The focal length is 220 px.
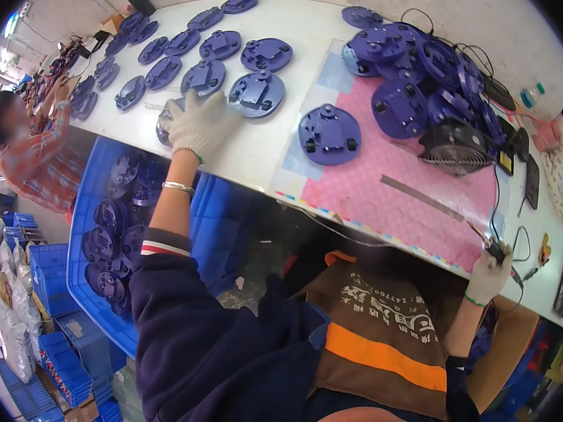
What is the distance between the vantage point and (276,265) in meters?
1.058

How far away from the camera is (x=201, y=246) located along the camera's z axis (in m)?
0.487

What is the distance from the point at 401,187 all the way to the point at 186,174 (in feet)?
1.203

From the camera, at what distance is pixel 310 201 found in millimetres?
358

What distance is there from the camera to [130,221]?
0.514 metres

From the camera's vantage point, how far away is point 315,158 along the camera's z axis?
35.3 cm

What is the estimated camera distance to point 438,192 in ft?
1.072

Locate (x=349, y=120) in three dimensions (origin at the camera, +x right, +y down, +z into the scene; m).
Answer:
(0.119, -0.159, 0.340)

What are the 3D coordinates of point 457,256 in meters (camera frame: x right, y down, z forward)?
(0.349, 0.087, 0.314)

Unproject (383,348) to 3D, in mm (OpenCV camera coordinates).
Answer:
(125, 166, 203)

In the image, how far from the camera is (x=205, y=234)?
0.495 meters

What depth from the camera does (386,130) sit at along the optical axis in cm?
33.2

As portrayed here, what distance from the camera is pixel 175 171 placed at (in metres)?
0.322
